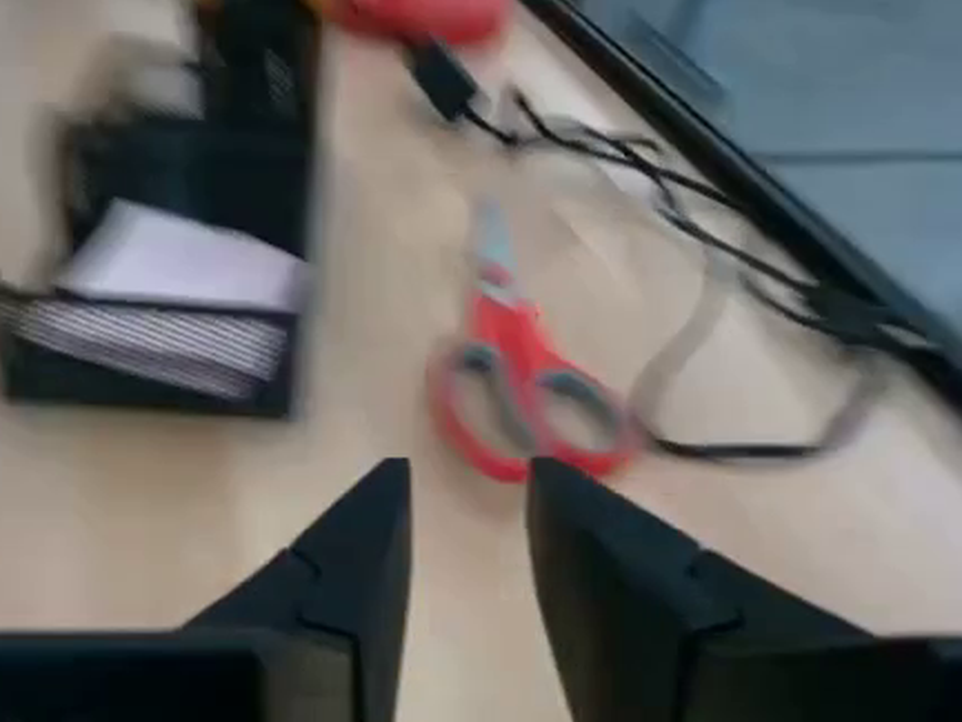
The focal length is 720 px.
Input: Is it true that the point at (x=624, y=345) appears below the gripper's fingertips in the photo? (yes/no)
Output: no
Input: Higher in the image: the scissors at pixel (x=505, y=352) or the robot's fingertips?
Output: the scissors at pixel (x=505, y=352)
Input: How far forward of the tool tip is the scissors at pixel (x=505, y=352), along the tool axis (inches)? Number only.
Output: 7
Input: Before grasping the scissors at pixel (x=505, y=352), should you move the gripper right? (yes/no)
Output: yes
